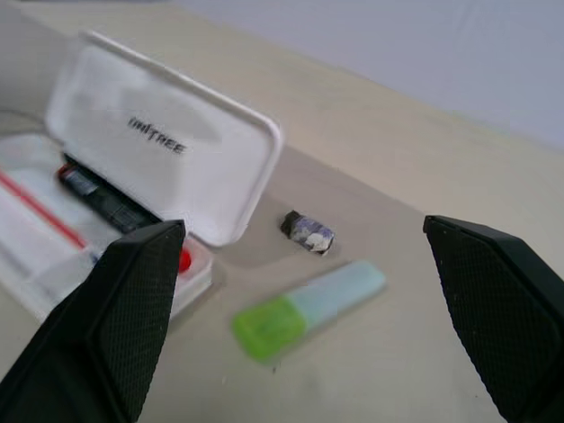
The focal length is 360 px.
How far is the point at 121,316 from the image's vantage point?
0.207 feet

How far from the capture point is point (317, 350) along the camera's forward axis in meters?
0.201

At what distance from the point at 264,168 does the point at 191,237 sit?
0.229 ft

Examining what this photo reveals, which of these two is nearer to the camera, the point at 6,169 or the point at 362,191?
the point at 6,169

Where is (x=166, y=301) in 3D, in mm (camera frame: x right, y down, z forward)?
(-29, 23, 87)

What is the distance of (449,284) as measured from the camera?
3.52 inches

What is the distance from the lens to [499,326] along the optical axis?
2.75 inches

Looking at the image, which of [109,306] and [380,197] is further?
[380,197]

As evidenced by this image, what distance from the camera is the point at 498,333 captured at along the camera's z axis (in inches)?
2.76

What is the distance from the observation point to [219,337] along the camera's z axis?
0.640 feet

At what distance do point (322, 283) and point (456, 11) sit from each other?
54.8 centimetres

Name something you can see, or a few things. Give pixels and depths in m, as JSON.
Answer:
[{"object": "green highlighter", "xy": [307, 308], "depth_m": 0.204}]

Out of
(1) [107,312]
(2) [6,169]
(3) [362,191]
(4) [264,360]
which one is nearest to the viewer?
(1) [107,312]

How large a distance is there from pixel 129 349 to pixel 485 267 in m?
0.073

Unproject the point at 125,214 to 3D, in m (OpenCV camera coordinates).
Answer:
(-0.108, 0.002, 0.242)

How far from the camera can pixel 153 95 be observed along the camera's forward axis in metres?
0.242

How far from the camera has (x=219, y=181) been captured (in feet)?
0.737

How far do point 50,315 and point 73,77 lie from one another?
277 millimetres
